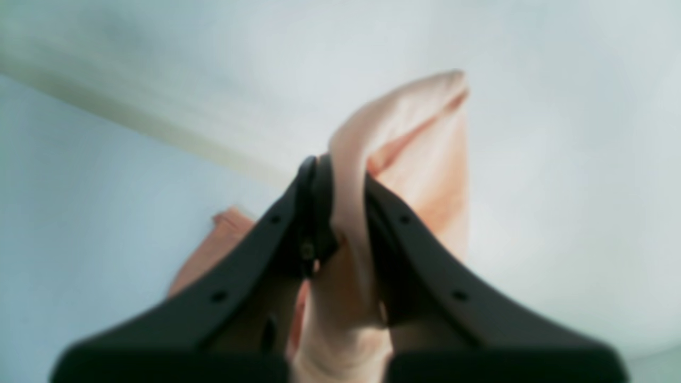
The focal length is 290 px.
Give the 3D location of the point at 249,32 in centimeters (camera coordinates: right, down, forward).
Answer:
(-15.3, -26.9, 48.9)

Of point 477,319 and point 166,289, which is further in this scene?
point 166,289

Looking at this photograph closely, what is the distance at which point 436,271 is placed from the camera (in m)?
0.07

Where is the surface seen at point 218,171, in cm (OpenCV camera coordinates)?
(-25.9, -4.5, 61.9)

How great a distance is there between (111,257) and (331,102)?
1.510ft

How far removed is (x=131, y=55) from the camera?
0.57 m

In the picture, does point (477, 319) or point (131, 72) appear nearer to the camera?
point (477, 319)

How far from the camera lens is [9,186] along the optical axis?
19.39 inches

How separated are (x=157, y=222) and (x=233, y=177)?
0.538 ft

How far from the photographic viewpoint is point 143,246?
504 millimetres

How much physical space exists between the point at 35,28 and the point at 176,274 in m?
0.56

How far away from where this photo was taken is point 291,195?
3.77 inches

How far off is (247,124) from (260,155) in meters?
0.07

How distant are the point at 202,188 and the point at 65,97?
35.3cm

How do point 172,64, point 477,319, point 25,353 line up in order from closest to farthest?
point 477,319
point 25,353
point 172,64

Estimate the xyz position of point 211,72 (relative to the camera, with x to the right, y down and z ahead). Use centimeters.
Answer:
(-24.9, -23.0, 55.9)

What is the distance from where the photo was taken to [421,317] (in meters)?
0.07

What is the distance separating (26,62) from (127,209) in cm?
40.3

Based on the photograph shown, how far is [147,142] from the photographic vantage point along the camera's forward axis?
1.994 ft

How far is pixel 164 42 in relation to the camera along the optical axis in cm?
53.8

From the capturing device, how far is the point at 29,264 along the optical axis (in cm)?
44.6

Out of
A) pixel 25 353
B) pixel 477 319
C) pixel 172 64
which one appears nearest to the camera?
pixel 477 319

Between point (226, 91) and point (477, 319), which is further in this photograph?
point (226, 91)
